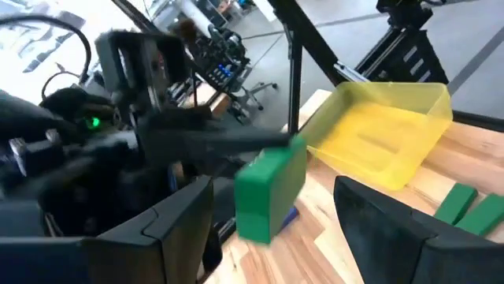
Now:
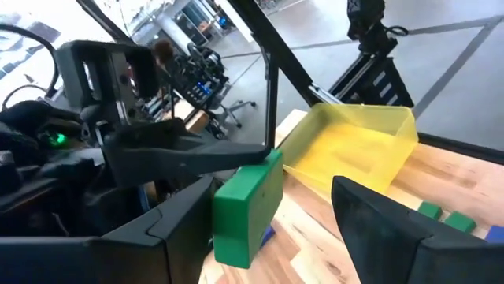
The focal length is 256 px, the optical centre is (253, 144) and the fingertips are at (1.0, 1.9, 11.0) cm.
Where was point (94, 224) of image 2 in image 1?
[128, 201]
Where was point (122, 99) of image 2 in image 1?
[153, 85]
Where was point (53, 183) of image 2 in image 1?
[93, 162]
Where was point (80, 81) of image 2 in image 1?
[117, 70]
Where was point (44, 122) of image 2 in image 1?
[81, 107]
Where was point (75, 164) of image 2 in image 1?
[112, 146]
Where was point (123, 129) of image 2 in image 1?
[154, 114]
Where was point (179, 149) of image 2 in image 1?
[204, 133]
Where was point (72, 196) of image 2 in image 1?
[109, 174]
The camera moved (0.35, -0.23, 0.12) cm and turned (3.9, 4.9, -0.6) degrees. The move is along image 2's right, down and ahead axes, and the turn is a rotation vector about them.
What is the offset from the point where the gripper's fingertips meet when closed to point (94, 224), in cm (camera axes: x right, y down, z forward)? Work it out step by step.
Same point in image 1: (128, 201)
Lens distortion: small
Corrected for the turn = (128, 201) rotated by (-3.9, -4.9, 0.6) degrees = (96, 221)
Parallax in y = 221 - 224 = -3 px, too small to triangulate
Depth ≈ 14.8 cm
Right of the camera = (x - centre x) × depth / focal length = (94 - 253) × 14.8 / 256 = -9.2 cm
Down from the camera = (y - centre y) × depth / focal length = (224 - 144) × 14.8 / 256 = 4.6 cm
Offset = (right, down, depth) - fingertips = (-9.2, 4.6, 14.8) - (1.0, 1.9, 11.0) = (-10.2, 2.7, 3.8) cm
Between the fingers? no
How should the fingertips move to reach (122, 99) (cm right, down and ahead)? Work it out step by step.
Same point in image 1: (153, 85)
Lens distortion: small
Corrected for the turn = (153, 85) rotated by (-3.9, -4.9, 0.6) degrees = (129, 100)
Parallax in x = 129 - 122 = 7 px, too small to triangulate
Depth ≈ 15.1 cm
Right of the camera = (x - centre x) × depth / focal length = (122 - 253) × 15.1 / 256 = -7.7 cm
Down from the camera = (y - centre y) × depth / focal length = (99 - 144) × 15.1 / 256 = -2.7 cm
Offset = (right, down, depth) - fingertips = (-7.7, -2.7, 15.1) - (1.0, 1.9, 11.0) = (-8.7, -4.6, 4.1) cm
Between the fingers? no
